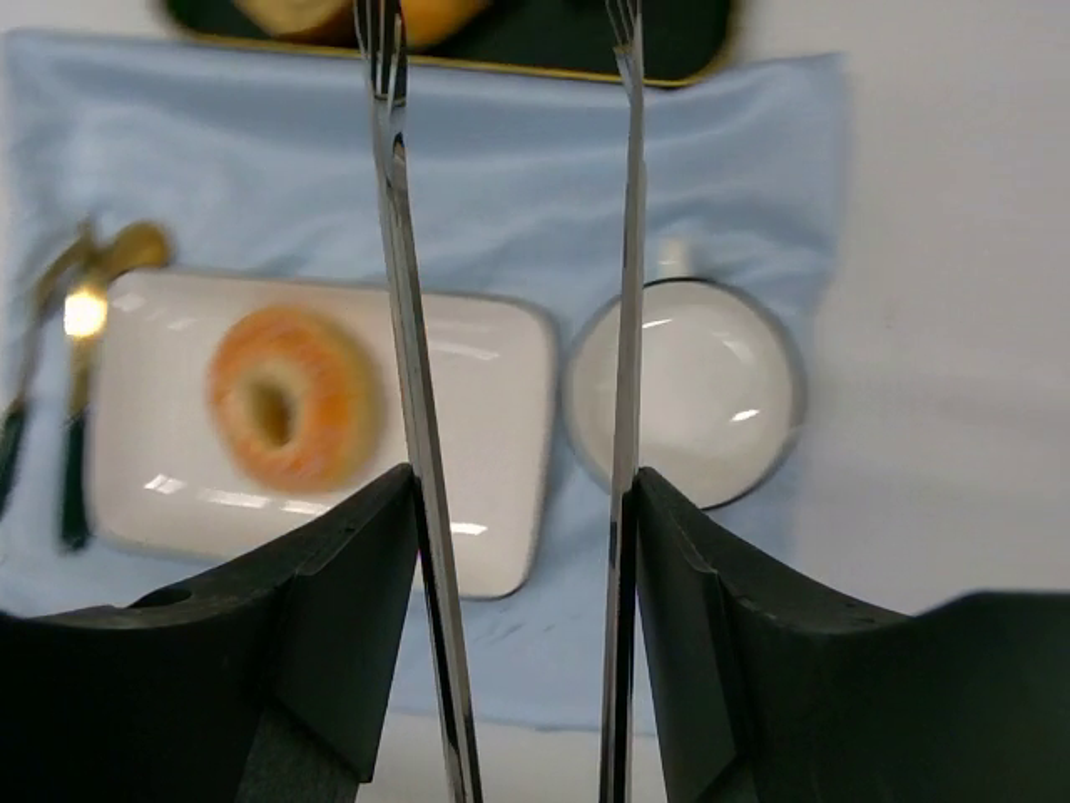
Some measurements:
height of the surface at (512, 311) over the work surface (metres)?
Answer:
0.025 meters
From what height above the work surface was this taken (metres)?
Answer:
0.351 meters
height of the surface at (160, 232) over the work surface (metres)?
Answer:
0.000 meters
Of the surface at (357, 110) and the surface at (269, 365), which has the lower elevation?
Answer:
the surface at (357, 110)
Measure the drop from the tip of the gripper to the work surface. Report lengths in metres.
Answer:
0.204 meters
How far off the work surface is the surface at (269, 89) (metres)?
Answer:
0.016 meters
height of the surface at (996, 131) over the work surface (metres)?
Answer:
0.000 meters
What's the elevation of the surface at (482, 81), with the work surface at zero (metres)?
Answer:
0.021 meters
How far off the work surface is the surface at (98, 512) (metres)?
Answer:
0.023 meters
